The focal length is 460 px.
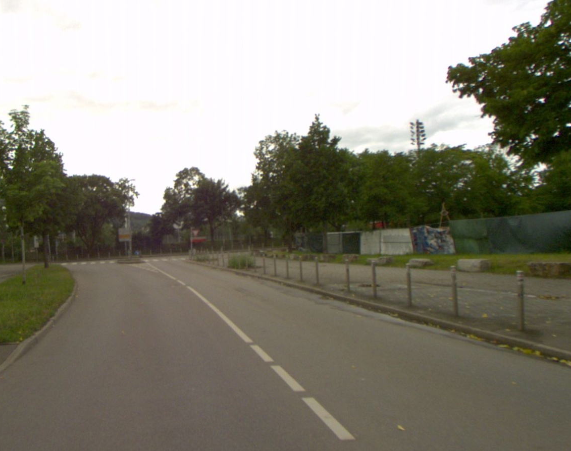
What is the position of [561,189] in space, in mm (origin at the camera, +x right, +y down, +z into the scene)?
(32014, -4107, 68943)

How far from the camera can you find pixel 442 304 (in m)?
11.7

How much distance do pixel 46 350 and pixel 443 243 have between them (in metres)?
25.9

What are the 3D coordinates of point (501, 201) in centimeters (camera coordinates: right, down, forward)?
(2447, -273, 6575)

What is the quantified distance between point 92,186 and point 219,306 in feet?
216

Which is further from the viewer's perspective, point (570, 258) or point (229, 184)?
point (229, 184)

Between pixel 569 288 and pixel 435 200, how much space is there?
48072 millimetres

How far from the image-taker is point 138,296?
14.6m

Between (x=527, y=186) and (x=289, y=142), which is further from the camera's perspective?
(x=527, y=186)

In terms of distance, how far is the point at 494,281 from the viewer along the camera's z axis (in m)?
16.0

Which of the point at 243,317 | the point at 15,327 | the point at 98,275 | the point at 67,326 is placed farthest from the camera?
the point at 98,275

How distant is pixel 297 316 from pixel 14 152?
11.8 meters

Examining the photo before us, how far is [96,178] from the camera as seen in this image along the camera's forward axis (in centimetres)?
6545

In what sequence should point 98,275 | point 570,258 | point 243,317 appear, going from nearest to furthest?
point 243,317
point 570,258
point 98,275

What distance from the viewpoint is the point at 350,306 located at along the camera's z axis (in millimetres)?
11761

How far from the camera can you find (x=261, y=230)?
81.5m

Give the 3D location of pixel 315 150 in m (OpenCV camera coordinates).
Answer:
(1.59, -5.36, 35.54)

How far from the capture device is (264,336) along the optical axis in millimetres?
8391

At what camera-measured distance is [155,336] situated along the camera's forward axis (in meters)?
8.23

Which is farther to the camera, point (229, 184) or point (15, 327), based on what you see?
point (229, 184)

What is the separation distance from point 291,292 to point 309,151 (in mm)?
21900

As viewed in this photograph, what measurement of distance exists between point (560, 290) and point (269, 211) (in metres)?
29.6

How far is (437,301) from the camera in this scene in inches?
480
